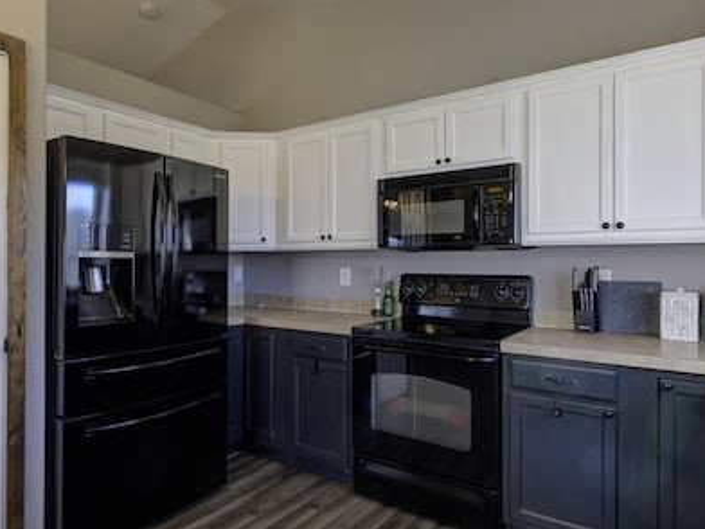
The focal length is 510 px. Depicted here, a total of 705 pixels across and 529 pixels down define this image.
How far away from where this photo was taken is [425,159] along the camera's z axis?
2.99m

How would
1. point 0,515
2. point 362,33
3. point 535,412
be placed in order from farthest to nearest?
point 362,33
point 535,412
point 0,515

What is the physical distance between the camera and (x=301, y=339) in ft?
10.2

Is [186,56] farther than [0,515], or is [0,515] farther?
[186,56]

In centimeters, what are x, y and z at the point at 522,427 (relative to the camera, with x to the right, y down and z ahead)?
(75, 74, 241)

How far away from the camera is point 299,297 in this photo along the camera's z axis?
394cm

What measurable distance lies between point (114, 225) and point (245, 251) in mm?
1538

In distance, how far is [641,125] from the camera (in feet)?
8.04

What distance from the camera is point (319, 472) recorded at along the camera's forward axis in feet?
10.2

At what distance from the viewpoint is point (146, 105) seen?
12.4 ft

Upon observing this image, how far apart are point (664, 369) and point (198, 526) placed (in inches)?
85.9

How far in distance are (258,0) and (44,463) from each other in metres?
3.23

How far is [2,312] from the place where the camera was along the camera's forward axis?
1906 mm

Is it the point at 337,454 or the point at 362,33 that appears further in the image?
the point at 362,33

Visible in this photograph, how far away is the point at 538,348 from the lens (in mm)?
2368

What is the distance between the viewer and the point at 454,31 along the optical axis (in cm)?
329

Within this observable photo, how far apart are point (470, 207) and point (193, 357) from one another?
1.67 metres

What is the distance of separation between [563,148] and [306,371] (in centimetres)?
184

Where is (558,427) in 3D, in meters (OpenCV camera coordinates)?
(0.88, 0.71, 2.33)

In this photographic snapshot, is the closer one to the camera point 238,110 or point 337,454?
point 337,454

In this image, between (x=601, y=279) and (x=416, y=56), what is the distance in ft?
5.91

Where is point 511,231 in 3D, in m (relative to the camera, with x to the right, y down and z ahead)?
(0.79, -0.17, 2.71)

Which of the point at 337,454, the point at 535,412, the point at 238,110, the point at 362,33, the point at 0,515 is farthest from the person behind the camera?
the point at 238,110
